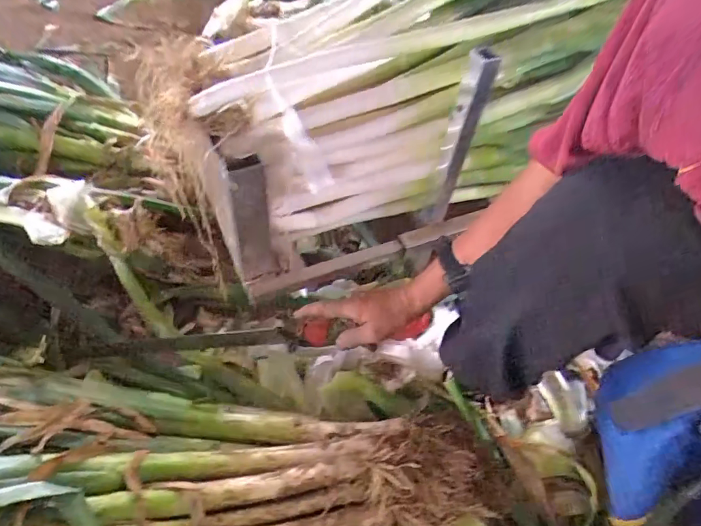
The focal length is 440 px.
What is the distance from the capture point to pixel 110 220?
60.8 cm

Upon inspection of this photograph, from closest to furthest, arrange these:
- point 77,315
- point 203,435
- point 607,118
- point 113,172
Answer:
point 607,118
point 203,435
point 77,315
point 113,172

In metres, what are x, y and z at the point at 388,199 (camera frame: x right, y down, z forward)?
(0.053, -0.088, 0.613)

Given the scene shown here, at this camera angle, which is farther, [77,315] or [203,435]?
[77,315]

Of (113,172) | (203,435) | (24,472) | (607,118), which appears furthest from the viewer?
(113,172)

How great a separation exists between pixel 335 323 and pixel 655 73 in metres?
0.466

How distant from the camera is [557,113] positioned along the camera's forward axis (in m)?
0.616

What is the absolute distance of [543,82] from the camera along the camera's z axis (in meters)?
0.578

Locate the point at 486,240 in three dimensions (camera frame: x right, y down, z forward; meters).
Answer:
(0.150, -0.024, 0.488)

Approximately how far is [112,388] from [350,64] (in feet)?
1.665

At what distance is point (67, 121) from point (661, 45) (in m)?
0.957

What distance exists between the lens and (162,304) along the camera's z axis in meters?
0.727

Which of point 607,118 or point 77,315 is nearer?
point 607,118

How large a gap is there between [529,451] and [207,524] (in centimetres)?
36.2

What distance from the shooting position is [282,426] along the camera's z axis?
0.536 metres

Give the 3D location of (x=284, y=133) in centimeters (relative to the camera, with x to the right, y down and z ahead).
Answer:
(-7.2, -14.2, 48.7)

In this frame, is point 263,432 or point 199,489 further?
point 263,432

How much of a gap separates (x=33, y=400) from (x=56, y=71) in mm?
959

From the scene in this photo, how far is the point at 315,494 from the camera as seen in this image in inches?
17.68

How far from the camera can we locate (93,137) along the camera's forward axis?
863mm

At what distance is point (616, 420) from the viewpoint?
1.440 ft

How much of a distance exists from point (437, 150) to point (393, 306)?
21.3cm

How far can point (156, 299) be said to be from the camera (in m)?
0.719
